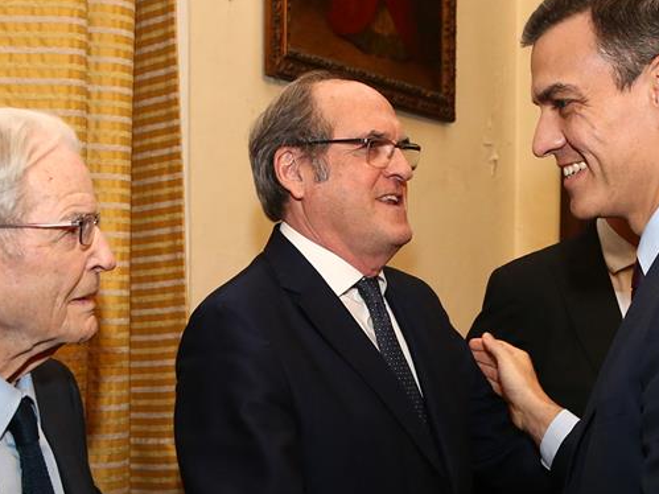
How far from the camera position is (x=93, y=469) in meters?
2.91

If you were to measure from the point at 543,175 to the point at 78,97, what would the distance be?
3.18m

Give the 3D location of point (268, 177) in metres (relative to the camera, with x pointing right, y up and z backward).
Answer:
(-0.13, 0.14, -2.58)

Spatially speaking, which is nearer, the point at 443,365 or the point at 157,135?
the point at 443,365

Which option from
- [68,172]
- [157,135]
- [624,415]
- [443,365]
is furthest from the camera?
[157,135]

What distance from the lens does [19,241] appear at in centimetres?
191

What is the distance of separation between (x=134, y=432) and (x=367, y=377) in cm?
115

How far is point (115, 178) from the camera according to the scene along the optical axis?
292cm

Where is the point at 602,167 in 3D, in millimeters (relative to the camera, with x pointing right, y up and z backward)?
(435, 127, -1900)

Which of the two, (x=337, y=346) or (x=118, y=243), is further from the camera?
(x=118, y=243)

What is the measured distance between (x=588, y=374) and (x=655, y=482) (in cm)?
169

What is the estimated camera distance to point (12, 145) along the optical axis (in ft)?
6.36

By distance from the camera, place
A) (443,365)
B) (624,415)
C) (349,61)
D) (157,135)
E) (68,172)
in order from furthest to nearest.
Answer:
1. (349,61)
2. (157,135)
3. (443,365)
4. (68,172)
5. (624,415)

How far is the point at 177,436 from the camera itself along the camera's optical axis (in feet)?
7.47

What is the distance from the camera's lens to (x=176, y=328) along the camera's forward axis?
10.5 ft

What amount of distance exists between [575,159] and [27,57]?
1.33 metres

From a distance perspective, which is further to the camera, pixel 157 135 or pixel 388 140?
pixel 157 135

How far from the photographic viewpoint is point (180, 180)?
3.22 m

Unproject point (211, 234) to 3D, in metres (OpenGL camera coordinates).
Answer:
(-0.36, 0.04, -3.73)

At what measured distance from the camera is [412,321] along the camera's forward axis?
2.56m

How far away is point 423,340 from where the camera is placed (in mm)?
2530

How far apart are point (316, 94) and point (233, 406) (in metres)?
0.76

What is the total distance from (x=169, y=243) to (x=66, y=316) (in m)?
1.27
